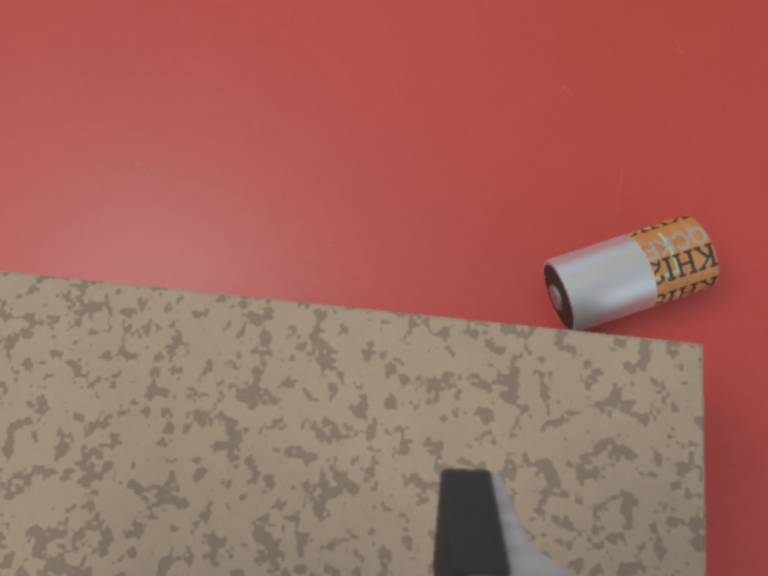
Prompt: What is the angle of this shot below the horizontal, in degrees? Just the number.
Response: 78

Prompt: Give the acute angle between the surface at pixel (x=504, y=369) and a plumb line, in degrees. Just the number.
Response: 90

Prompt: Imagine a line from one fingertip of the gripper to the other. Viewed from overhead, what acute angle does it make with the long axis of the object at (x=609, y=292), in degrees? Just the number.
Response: 19

